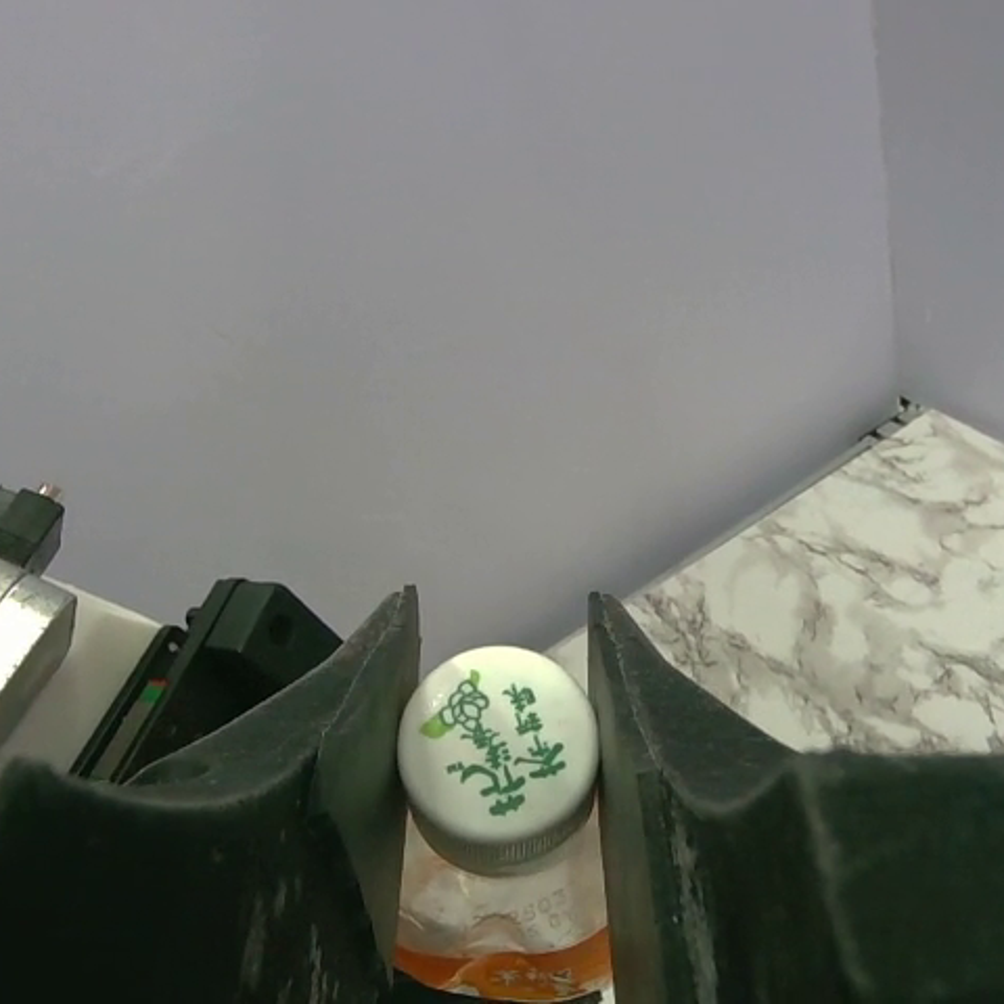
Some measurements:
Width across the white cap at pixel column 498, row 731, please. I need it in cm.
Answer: 2.8
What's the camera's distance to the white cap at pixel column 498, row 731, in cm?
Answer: 11.6
